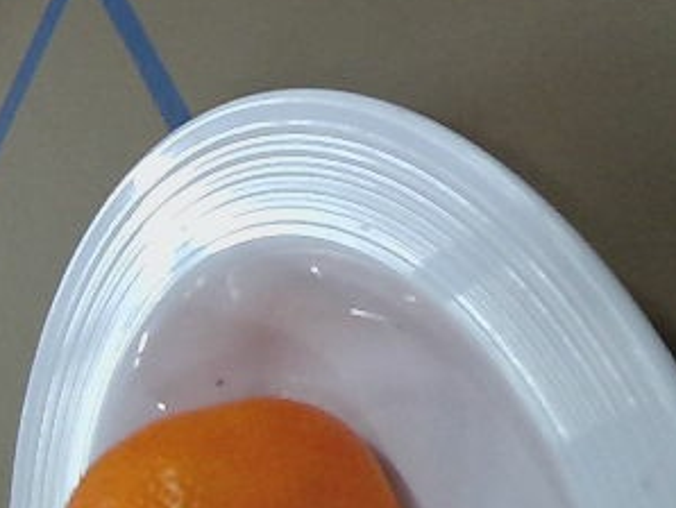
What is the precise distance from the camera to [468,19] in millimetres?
217

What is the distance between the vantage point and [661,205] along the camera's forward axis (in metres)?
0.184

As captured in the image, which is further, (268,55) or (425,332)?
(268,55)

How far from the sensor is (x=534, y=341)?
0.541 feet

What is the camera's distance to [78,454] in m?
0.269

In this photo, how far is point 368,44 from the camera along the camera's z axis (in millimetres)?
240

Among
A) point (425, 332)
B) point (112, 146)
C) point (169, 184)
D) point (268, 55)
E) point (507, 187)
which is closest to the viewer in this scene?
point (507, 187)

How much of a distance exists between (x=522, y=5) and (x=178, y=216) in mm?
88

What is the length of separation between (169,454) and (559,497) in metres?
0.072

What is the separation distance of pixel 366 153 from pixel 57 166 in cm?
19.3

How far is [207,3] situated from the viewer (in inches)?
11.39

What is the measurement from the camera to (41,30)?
364 millimetres

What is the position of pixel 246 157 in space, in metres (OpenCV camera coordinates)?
(-0.019, -0.020, 0.215)

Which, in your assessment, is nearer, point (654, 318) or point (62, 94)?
point (654, 318)

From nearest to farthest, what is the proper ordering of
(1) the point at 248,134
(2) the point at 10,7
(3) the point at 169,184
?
1. (1) the point at 248,134
2. (3) the point at 169,184
3. (2) the point at 10,7

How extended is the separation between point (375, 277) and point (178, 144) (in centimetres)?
6.3

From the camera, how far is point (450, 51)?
8.70 inches

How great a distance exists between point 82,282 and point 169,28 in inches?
3.30

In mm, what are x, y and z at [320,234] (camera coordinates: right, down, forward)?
(-3, -4, 202)

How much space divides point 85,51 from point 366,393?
7.25 inches

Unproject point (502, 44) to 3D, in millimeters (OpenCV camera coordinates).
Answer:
(34, -43, 210)

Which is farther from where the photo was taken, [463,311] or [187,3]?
[187,3]

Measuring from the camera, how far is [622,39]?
189mm
